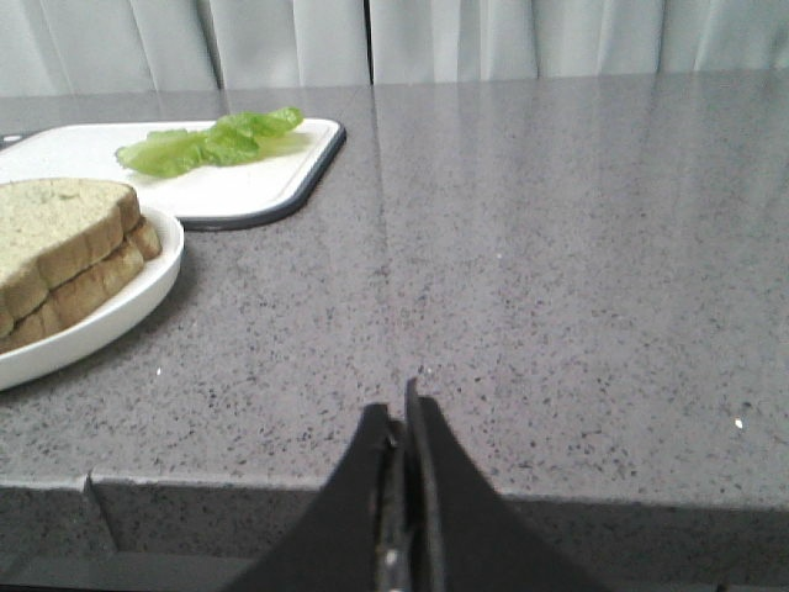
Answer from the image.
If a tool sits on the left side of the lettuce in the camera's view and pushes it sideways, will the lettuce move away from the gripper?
no
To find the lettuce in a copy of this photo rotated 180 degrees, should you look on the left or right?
right
